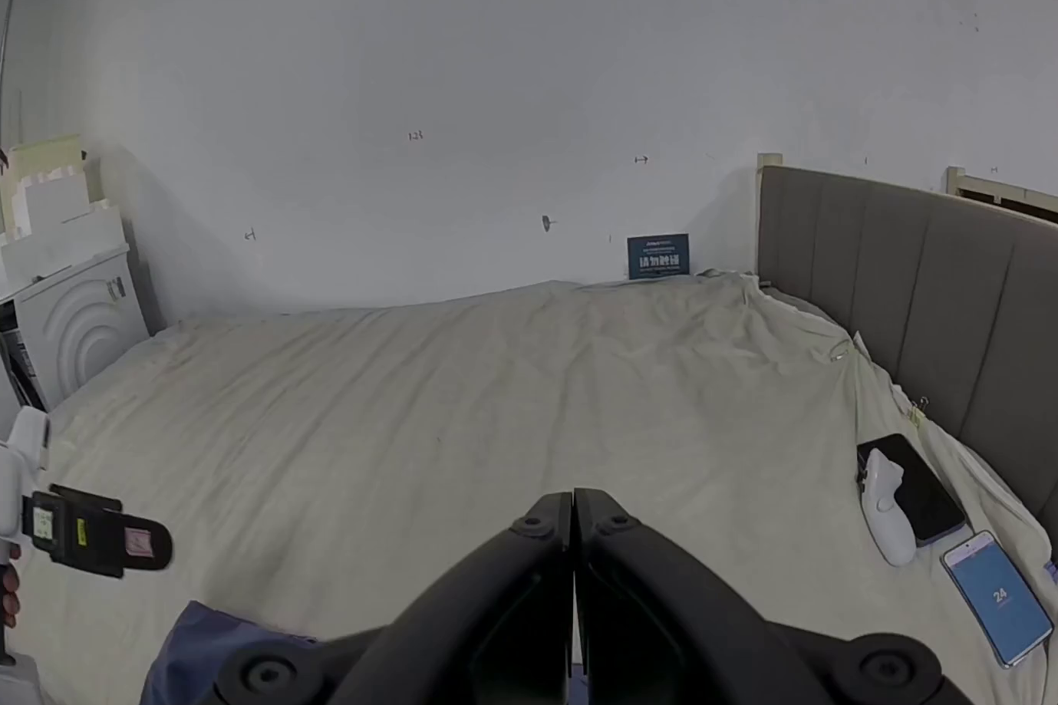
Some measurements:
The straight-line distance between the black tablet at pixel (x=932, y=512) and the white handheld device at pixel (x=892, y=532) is seven centimetres.
